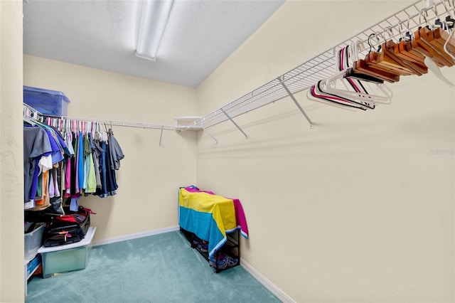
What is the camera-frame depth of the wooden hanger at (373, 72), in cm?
74.9
